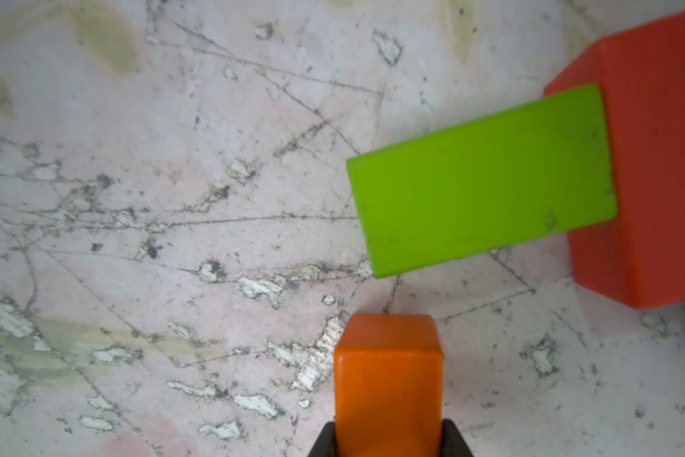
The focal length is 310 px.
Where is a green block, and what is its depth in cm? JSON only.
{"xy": [480, 184], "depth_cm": 7.3}
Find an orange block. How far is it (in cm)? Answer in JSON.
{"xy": [387, 372], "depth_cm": 8.1}
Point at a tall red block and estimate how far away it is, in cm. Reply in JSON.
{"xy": [668, 154], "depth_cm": 6.8}
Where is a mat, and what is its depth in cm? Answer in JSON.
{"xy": [143, 236], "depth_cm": 11.4}
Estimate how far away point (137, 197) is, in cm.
11.2
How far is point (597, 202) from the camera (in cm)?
7.1
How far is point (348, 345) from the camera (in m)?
0.084
